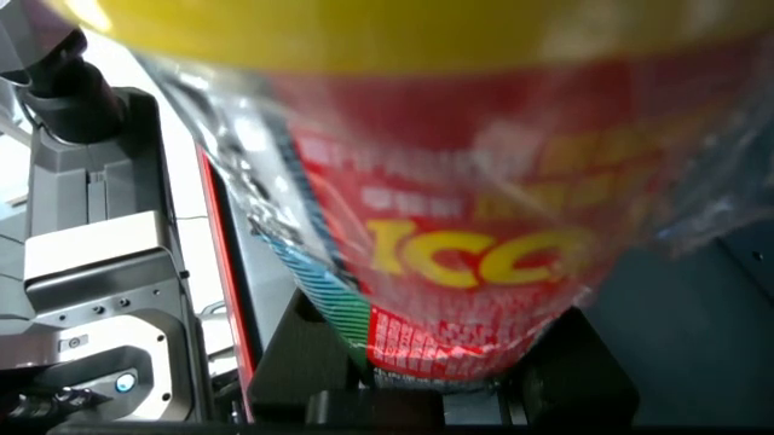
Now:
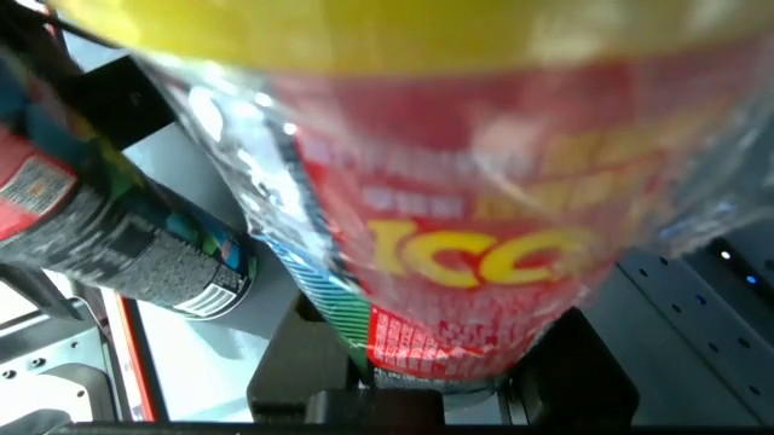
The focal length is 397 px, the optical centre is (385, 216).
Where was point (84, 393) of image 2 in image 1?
[163, 338]
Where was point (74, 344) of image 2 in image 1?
[155, 292]
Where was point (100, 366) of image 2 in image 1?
[178, 316]
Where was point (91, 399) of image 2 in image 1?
[169, 345]
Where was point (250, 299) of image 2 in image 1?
hidden
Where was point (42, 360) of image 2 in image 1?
[128, 302]
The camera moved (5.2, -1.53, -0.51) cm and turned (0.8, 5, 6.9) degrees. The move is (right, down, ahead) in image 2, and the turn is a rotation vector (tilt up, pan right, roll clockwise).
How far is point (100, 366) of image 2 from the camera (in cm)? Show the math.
In image 1: (178, 316)
Lens distortion: small
Corrected for the turn = (178, 316) rotated by (-0.8, -5, -6.9) degrees = (146, 355)
Disparity in x = 146 - 100 = 46 px
Pixels from centre = 146 - 385 = -239 px
Depth = (focal length × move right - pixels from centre × move ahead) / disparity = (397 × 5.2 - (-239) × (-0.51)) / 46 = (2064.4 - 121.89) / 46 = 1942.51 / 46 = 42.2 cm
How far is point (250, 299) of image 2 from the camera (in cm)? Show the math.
In image 1: hidden, so can't triangulate
Depth by eye ≈ 26.5 cm
